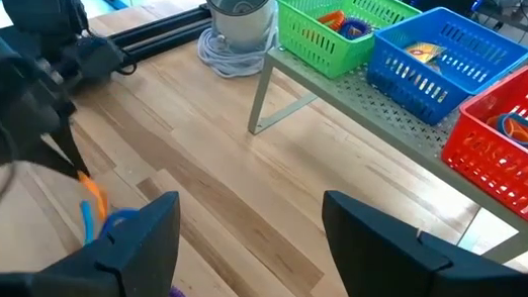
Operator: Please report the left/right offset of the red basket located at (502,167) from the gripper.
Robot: 210 mm to the right
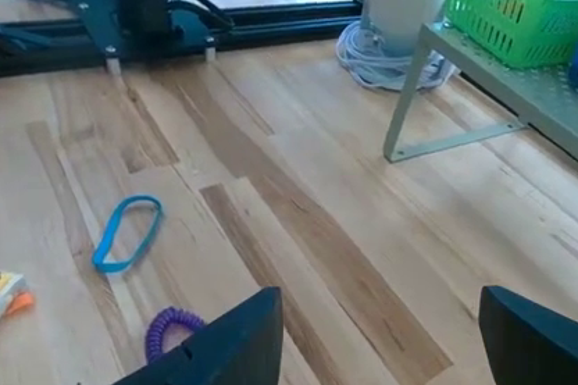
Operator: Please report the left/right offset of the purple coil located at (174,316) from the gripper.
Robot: 123 mm to the left
